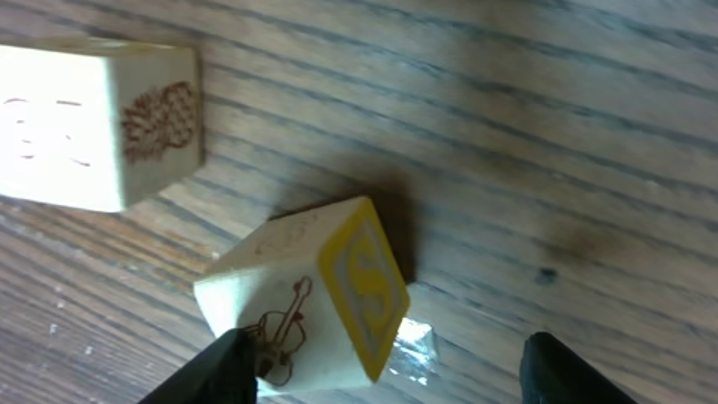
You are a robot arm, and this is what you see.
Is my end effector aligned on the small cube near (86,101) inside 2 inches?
Nope
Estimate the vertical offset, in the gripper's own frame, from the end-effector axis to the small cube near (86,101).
1.9 inches up
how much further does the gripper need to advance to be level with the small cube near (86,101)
About 0.5 inches
